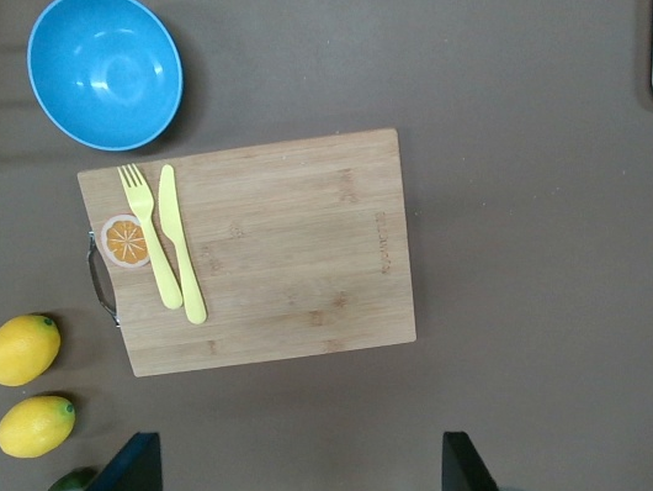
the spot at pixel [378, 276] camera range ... 519 millimetres
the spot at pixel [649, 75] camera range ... 484 millimetres
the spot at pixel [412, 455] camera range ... 594 millimetres
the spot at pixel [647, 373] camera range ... 569 millimetres
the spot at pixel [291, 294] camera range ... 523 millimetres
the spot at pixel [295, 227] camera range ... 505 millimetres
